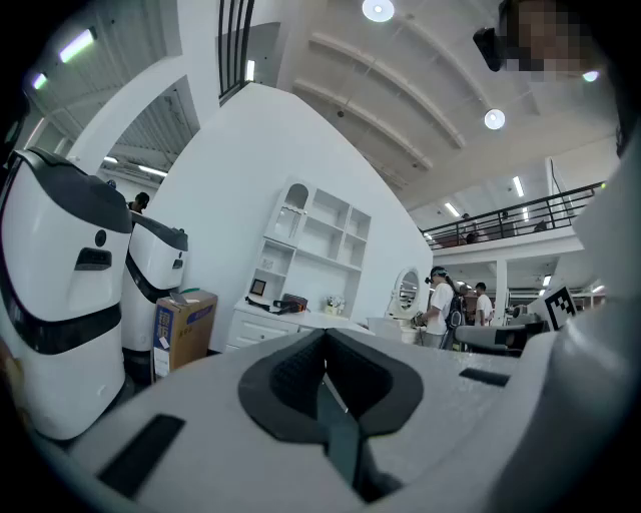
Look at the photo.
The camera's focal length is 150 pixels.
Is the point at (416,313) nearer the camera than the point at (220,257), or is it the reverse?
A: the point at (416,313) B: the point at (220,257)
B
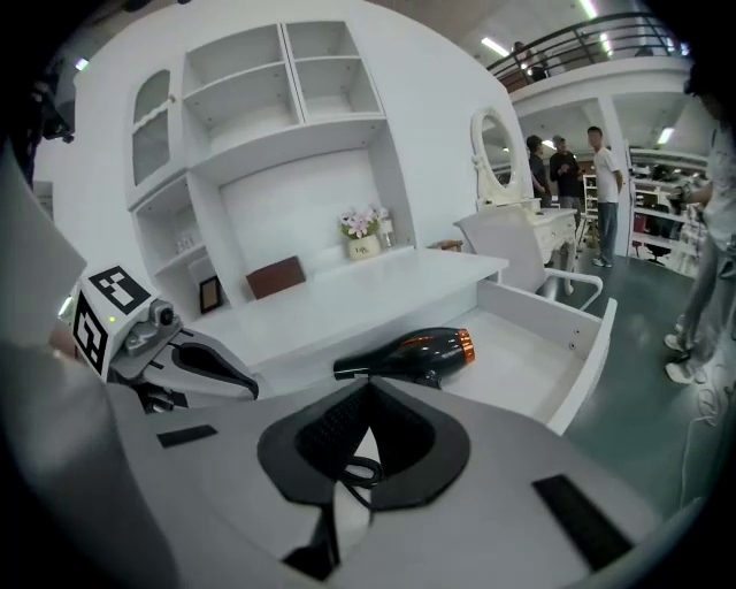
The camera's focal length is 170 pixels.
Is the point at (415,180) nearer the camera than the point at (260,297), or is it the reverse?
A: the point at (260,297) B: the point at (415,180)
A
